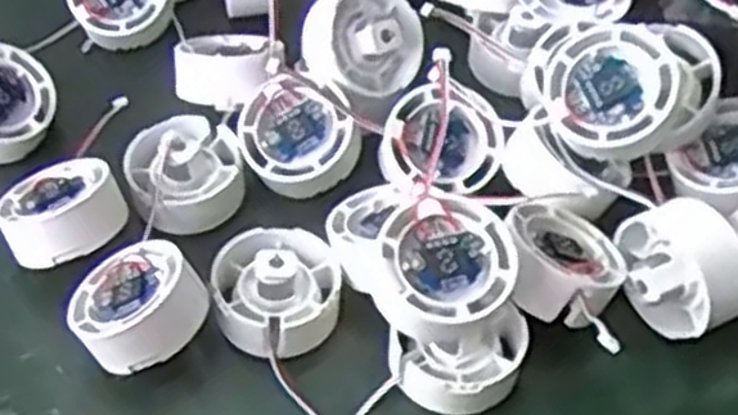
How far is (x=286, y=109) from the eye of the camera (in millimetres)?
479

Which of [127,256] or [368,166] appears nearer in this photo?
[127,256]

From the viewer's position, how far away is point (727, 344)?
431 millimetres

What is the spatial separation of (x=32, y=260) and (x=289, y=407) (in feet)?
0.428

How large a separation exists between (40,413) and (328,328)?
12.6cm

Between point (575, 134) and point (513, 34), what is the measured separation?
103mm

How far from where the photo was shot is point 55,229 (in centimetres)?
42.3

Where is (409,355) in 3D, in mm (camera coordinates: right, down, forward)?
(16, 60, 412)

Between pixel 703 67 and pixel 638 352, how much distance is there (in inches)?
5.24

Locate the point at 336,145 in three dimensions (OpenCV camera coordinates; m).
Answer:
(-0.015, -0.028, 0.467)

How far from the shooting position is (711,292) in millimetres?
417

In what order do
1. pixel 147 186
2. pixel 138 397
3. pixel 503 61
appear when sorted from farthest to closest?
pixel 503 61 > pixel 147 186 > pixel 138 397

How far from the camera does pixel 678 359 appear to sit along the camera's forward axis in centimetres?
43.7

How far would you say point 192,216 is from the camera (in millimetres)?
458

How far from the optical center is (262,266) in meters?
0.422

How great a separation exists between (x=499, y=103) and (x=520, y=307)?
0.140 metres

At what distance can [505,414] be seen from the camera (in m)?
0.416

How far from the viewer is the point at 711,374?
1.439ft

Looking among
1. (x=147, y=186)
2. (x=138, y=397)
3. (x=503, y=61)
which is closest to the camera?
(x=138, y=397)

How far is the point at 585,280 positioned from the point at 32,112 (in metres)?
0.271

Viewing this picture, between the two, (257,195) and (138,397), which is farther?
(257,195)

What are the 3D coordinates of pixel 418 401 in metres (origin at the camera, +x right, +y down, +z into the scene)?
(0.020, 0.080, 0.414)
